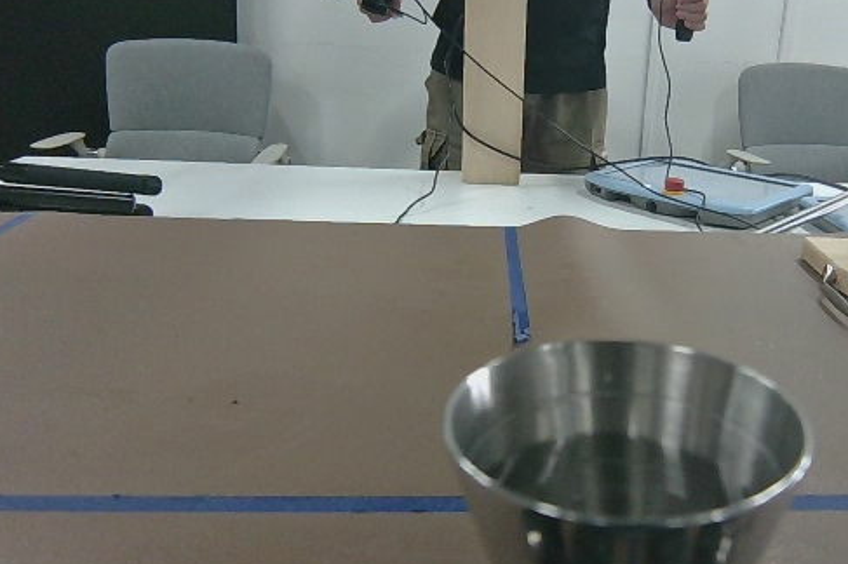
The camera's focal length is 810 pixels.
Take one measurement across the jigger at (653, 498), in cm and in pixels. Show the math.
Actual size: about 7.8 cm
Endpoints: (467, 498), (789, 498)
Apparent size = 789 - 467 = 322 px
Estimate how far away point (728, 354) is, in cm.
47.9
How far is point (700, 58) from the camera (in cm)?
259.2
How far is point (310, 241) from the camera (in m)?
0.65
